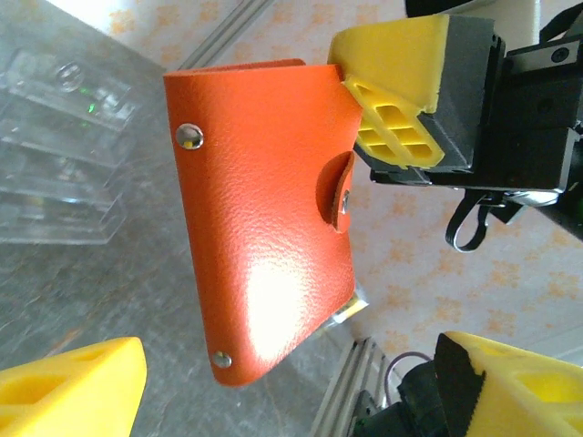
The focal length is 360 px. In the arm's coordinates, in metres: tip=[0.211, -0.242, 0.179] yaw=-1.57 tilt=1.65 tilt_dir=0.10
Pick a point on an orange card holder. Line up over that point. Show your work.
Orange card holder: pixel (265, 228)
Spot straight below the gripper: below the picture
Gap right in the picture ≈ -0.024 m
Gap up in the picture ≈ 0.029 m
Picture right, in the arm's axes = (cos(yaw), sin(yaw)) = (cos(-1.57), sin(-1.57)) = (0.001, -1.000)
Picture up, in the arm's axes = (-sin(yaw), cos(yaw)) = (1.000, 0.001)
Move = gap right · picture right + gap up · picture up = -0.024 · (0.001, -1.000) + 0.029 · (1.000, 0.001) = (0.029, 0.024) m
New position = tip + move = (0.211, -0.242) + (0.029, 0.024) = (0.240, -0.218) m
Distance to move = √(0.029² + 0.024²) = 0.038 m
Already lined up (within 0.02 m)? 0.038 ≥ 0.02, so no
